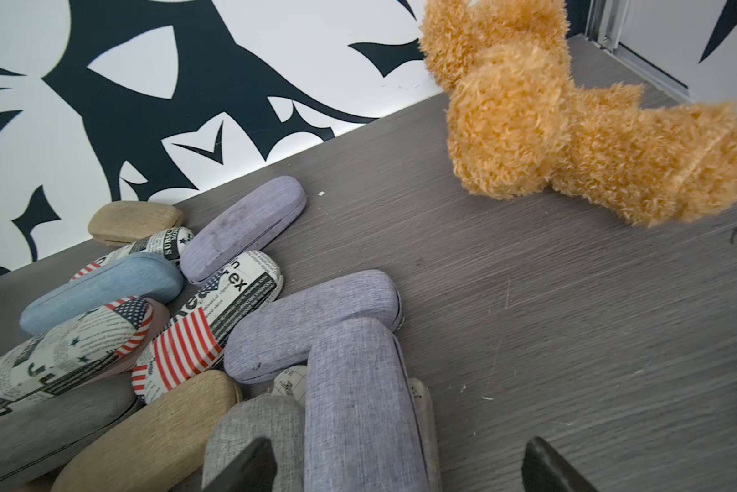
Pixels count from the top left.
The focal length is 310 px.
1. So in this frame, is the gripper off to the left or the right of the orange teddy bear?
Left.
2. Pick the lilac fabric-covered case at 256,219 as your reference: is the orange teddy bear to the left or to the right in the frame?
Right.
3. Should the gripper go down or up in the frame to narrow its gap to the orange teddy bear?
Up.
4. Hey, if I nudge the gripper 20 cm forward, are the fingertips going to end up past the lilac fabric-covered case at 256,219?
No.
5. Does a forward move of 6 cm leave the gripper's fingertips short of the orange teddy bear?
Yes.
